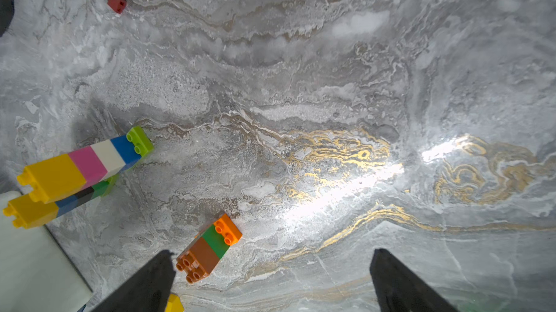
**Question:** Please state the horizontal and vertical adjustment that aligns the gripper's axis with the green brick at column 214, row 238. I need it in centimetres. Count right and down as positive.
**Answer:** (-7, 10)

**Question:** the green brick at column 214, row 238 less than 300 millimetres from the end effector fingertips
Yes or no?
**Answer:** yes

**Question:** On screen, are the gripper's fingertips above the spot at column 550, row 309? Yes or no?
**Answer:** yes

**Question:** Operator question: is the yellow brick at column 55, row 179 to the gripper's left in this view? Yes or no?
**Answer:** yes

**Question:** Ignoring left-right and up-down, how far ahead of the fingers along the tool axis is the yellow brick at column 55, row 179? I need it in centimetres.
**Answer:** 9

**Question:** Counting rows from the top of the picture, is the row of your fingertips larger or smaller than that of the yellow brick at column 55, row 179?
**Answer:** larger

